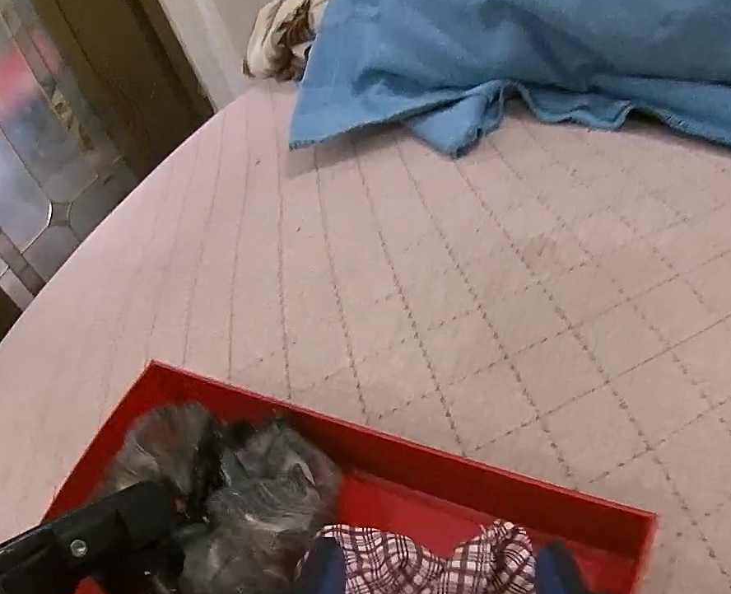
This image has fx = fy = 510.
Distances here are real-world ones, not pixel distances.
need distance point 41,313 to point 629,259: 55 centimetres
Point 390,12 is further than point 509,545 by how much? 31 centimetres
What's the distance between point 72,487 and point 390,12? 45 centimetres
